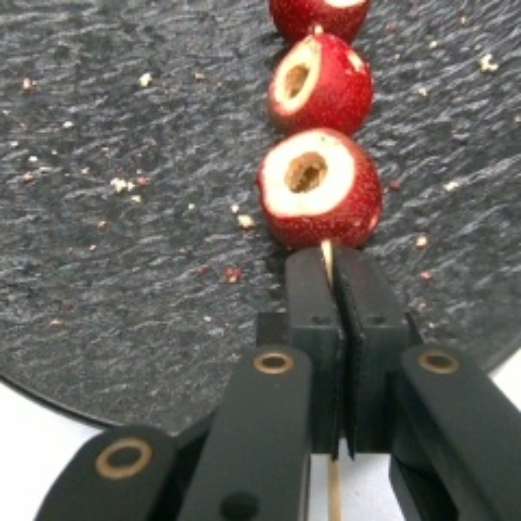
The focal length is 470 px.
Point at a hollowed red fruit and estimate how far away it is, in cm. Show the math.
Location: (320, 187)
Opposite edges: (259, 190), (378, 186)
Size in pixels = √((378 - 259)² + (190 - 186)²) = 119 px
Physical size ≈ 2.5 cm
Distance = focal length × physical size / size in pixels = 470 × 2.5 / 119 = 9.9 cm
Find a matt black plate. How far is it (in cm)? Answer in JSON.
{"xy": [61, 272], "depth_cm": 11.8}
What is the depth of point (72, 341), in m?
0.11
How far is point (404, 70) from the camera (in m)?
0.15
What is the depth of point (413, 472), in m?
0.07
